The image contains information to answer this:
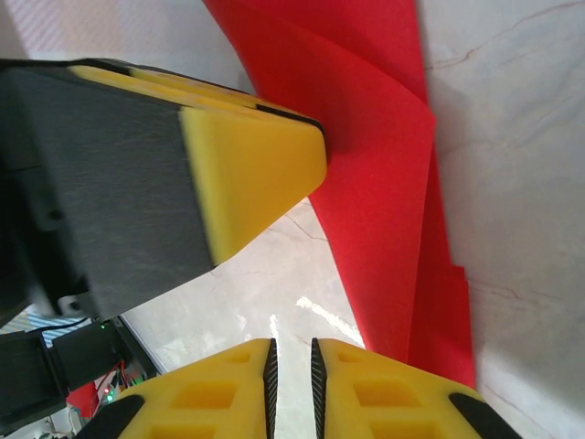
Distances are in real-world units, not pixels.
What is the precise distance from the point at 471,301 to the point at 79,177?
0.10m

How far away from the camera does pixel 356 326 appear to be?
0.13 meters

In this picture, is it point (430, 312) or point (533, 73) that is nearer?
point (533, 73)

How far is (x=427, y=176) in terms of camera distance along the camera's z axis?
0.296 feet

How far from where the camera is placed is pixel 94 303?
94 millimetres

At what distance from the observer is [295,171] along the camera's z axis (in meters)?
0.09

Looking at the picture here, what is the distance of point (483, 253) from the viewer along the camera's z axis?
8.6 cm

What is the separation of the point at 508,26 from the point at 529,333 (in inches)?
2.65

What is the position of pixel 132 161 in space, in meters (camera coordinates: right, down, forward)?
(-0.032, -0.012, 0.073)

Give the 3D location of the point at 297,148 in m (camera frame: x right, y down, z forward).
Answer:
(0.002, -0.018, 0.088)

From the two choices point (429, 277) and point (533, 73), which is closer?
point (533, 73)

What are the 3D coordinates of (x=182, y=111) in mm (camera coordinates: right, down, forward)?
(-21, -21, 69)

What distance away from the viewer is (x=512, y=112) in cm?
7.4

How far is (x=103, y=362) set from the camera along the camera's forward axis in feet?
1.29

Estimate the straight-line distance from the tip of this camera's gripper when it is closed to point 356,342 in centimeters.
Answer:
4.3

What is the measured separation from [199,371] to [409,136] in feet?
0.24

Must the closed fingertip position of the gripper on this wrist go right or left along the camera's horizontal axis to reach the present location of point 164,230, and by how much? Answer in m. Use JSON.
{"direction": "left", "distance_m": 0.029}

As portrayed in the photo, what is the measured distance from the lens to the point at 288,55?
0.11 meters

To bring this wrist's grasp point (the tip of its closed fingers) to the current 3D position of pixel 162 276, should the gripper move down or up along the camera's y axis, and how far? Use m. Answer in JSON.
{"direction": "up", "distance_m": 0.022}

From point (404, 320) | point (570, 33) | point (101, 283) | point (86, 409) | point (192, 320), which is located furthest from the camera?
point (86, 409)

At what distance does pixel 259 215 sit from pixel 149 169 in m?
0.03

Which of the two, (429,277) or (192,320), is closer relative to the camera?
(429,277)

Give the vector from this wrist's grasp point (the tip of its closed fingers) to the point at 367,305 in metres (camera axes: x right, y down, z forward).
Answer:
(0.024, -0.008, 0.022)

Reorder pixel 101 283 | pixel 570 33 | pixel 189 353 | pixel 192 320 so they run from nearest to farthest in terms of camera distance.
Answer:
pixel 570 33 < pixel 101 283 < pixel 192 320 < pixel 189 353

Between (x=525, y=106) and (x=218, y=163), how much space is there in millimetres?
64

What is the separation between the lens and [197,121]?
0.231 ft
